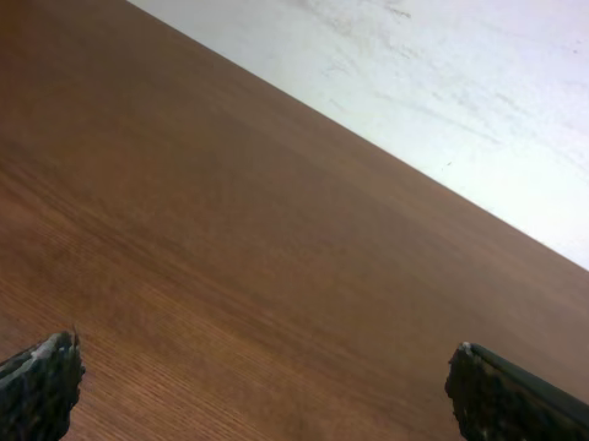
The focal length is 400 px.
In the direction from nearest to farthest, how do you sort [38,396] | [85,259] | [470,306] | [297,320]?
[38,396] < [85,259] < [297,320] < [470,306]

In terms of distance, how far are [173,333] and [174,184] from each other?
0.151 meters

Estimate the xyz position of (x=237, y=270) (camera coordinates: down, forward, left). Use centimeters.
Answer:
(4.0, 32.0, 4.6)

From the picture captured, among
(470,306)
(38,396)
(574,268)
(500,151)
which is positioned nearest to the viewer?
(38,396)

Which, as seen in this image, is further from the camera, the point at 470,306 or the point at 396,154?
the point at 396,154

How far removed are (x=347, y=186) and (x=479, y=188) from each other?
0.244 metres

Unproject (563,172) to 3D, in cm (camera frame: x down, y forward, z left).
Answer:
(-6.8, 57.2, -37.5)

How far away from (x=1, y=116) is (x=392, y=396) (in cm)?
39.0

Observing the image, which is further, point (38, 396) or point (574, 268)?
point (574, 268)

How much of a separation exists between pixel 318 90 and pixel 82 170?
38.4 centimetres

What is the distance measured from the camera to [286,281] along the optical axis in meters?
0.336

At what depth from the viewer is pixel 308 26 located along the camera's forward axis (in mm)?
558

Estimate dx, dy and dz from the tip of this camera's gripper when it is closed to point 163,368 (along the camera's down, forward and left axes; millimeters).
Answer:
(56, 144, 74)

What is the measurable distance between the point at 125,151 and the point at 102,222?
95 millimetres

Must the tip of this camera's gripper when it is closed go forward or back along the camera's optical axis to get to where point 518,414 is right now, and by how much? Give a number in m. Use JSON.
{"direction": "back", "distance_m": 0.019}

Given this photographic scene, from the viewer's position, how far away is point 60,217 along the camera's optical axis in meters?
0.280

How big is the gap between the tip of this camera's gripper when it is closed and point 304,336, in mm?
217

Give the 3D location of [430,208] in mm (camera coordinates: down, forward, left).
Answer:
(-16, 551, -183)

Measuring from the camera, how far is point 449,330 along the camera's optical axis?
1.268ft

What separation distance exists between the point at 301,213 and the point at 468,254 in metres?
0.236

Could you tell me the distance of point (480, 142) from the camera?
58.0cm

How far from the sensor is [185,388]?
0.236 metres

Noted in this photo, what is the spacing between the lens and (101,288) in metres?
0.256

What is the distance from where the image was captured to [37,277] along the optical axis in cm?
24.1

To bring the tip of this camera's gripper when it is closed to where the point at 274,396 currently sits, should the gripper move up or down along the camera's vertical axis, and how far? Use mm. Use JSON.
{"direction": "down", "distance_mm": 81}

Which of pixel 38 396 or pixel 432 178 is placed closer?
pixel 38 396

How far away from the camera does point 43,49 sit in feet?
1.371
